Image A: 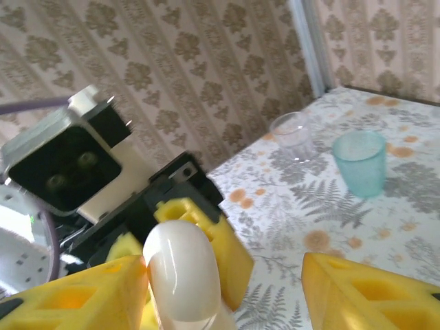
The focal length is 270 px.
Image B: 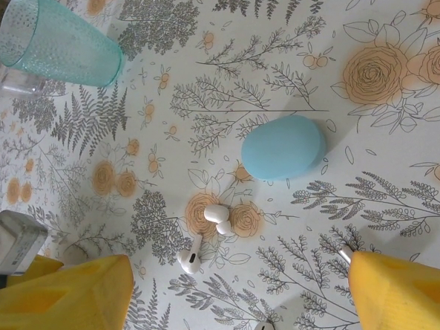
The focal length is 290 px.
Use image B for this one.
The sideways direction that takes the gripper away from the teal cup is right.
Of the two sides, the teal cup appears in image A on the right.
